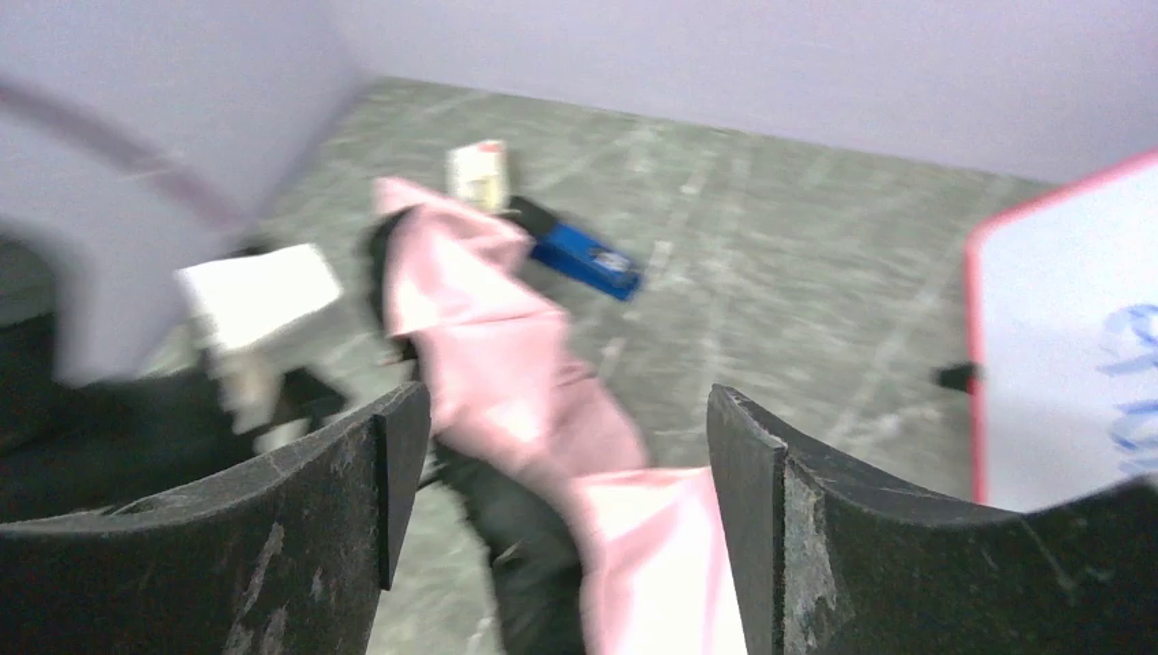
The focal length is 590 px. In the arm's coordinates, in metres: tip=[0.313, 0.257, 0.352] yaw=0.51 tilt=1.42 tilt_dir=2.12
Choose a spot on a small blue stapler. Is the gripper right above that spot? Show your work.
Small blue stapler: pixel (568, 251)
Where the gripper would land: (682, 584)
Offset right in the image ≈ -0.080 m
Offset up in the image ≈ 0.282 m
Image right, in the arm's axes = (cos(yaw), sin(yaw)) = (cos(0.51), sin(0.51)) = (0.873, 0.488)
Image up, in the arm's axes = (-sin(yaw), cos(yaw)) = (-0.488, 0.873)
Move = offset right * image right + offset up * image up = -0.080 * (0.873, 0.488) + 0.282 * (-0.488, 0.873) = (-0.207, 0.207) m
Goal = tip + move = (0.313, 0.257) + (-0.207, 0.207) = (0.106, 0.464) m
Length of the move = sqrt((-0.207)^2 + 0.207^2) = 0.293 m
Lined up (within 0.02 m)? 0.293 >= 0.02, so no
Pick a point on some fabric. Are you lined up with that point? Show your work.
Fabric: pixel (529, 416)
Where the gripper would land: (682, 584)
Offset right in the image ≈ -0.092 m
Offset up in the image ≈ 0.101 m
Image right, in the arm's axes = (cos(yaw), sin(yaw)) = (cos(0.51), sin(0.51)) = (0.873, 0.488)
Image up, in the arm's axes = (-sin(yaw), cos(yaw)) = (-0.488, 0.873)
Move = offset right * image right + offset up * image up = -0.092 * (0.873, 0.488) + 0.101 * (-0.488, 0.873) = (-0.130, 0.043) m
Goal = tip + move = (0.313, 0.257) + (-0.130, 0.043) = (0.183, 0.300) m
Length of the move = sqrt((-0.130)^2 + 0.043^2) = 0.137 m
Lined up (within 0.02 m)? 0.137 >= 0.02, so no
